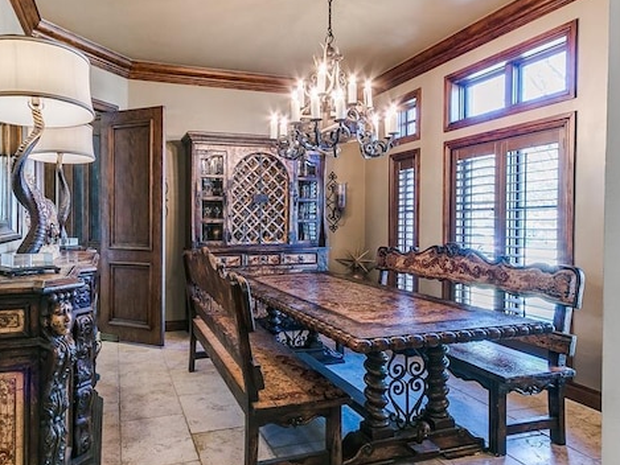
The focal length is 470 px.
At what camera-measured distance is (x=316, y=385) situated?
7.36 ft

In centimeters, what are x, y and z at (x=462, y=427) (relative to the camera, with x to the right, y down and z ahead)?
(86, 111, 267)

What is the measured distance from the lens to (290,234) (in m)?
5.33

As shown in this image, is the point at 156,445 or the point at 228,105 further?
the point at 228,105

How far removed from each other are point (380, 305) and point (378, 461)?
0.81 meters

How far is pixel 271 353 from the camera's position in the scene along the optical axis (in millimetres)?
2699

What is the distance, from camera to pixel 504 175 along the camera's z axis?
13.0ft

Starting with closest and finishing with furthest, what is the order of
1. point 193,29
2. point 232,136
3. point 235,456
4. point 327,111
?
point 235,456 < point 327,111 < point 193,29 < point 232,136

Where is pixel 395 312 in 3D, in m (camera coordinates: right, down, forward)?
(0.45, 0.43, 2.49)

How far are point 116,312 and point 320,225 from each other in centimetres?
241

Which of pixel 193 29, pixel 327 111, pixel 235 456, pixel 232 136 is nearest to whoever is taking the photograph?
pixel 235 456

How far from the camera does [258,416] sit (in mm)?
2013

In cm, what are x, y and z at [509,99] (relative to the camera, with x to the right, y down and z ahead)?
(163, -109, 396)

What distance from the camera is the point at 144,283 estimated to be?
453 cm

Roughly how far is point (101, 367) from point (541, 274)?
340cm

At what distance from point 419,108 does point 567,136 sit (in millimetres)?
1844

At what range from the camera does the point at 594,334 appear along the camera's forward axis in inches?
126

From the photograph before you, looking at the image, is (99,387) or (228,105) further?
(228,105)

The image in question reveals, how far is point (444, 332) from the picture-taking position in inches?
82.7

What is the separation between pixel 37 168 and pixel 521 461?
4.09 m

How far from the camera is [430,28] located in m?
4.25

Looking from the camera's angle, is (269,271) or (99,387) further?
(269,271)

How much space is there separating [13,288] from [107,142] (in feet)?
11.3
